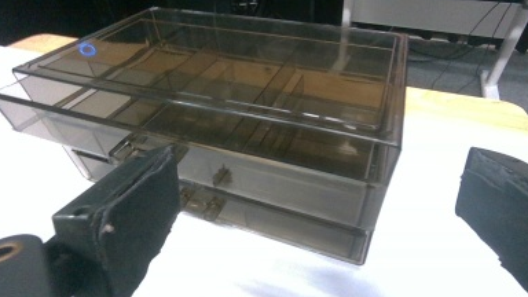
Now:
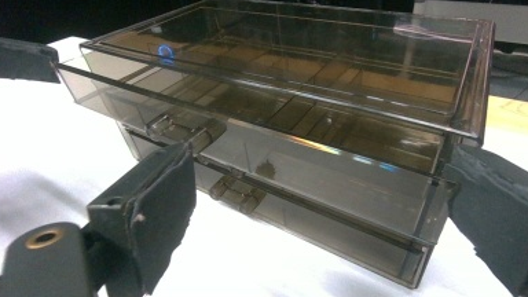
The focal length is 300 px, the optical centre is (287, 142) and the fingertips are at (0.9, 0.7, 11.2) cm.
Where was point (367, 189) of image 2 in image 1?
[314, 192]
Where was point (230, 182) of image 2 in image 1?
[190, 193]
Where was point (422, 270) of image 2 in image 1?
[367, 248]
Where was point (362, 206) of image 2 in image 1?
[311, 206]
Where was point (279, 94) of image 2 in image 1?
[229, 115]
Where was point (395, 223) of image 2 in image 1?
[340, 217]
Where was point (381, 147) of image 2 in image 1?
[321, 149]
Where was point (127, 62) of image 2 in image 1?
[69, 87]
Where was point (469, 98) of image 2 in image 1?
[390, 112]
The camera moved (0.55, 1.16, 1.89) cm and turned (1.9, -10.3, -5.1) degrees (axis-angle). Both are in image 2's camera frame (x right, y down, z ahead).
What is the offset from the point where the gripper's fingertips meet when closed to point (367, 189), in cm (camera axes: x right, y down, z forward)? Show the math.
In image 1: (314, 192)
Lens distortion: small
Without the rotation = (314, 192) rotated by (-1.9, 10.3, 5.1) degrees = (365, 209)
Shift in y = 209 - 189 = 20 px
Pixels from centre = 209 - 142 = 67 px
Depth = (focal length * move down - pixels from centre * move ahead) / shift = (300 * 1.16 - 67 * 1.89) / 20 = (348 - 126.63) / 20 = 221.37 / 20 = 11.1 cm
Right of the camera = (x - centre x) * depth / focal length = (367 - 287) * 11.1 / 300 = 3.0 cm
Down from the camera = (y - centre y) * depth / focal length = (189 - 142) * 11.1 / 300 = 1.7 cm
Offset = (right, down, depth) - fingertips = (3.0, 1.7, 11.1) - (0.9, 0.7, 11.2) = (2.1, 1.0, -0.1) cm
Is that point where the fingertips would close? maybe
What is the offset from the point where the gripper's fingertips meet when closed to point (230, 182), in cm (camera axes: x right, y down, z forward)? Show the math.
In image 1: (190, 193)
Lens distortion: small
Without the rotation = (190, 193) rotated by (-1.9, 10.3, 5.1) degrees = (242, 195)
Shift in y = 195 - 182 = 13 px
Pixels from centre = 195 - 142 = 53 px
Depth = (focal length * move down - pixels from centre * move ahead) / shift = (300 * 1.16 - 53 * 1.89) / 13 = (348 - 100.17) / 13 = 247.83 / 13 = 19.1 cm
Right of the camera = (x - centre x) * depth / focal length = (230 - 287) * 19.1 / 300 = -3.6 cm
Down from the camera = (y - centre y) * depth / focal length = (182 - 142) * 19.1 / 300 = 2.5 cm
Offset = (right, down, depth) - fingertips = (-3.6, 2.5, 19.1) - (0.9, 0.7, 11.2) = (-4.5, 1.8, 7.9) cm
Is that point where the fingertips would close? no
